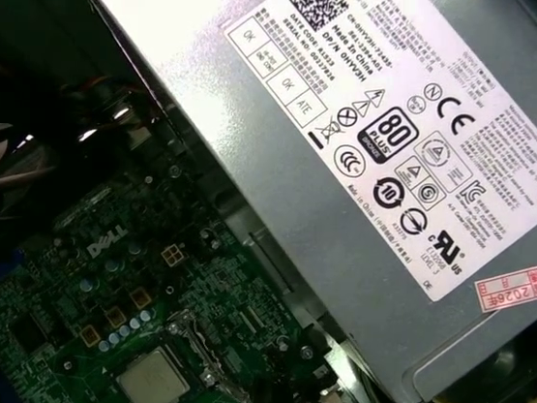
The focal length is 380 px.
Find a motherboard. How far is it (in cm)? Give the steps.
Location: (134, 324)
Endpoints: (22, 402), (247, 251)
Size in the image = sqrt((247 - 22)**2 + (402 - 251)**2) = 271 px
Physical size ~ 16.1 cm
Distance = focal length * physical size / size in the image = 380 * 16.1 / 271 = 22.6 cm
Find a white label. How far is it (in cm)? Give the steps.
Location: (413, 125)
Endpoints: (330, 168), (474, 54)
Size in the image = sqrt((474 - 330)**2 + (168 - 54)**2) = 184 px
Physical size ~ 4.2 cm
Distance = focal length * physical size / size in the image = 380 * 4.2 / 184 = 8.7 cm
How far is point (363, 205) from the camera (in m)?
0.085
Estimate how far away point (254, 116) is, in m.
0.087
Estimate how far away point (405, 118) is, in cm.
8.6
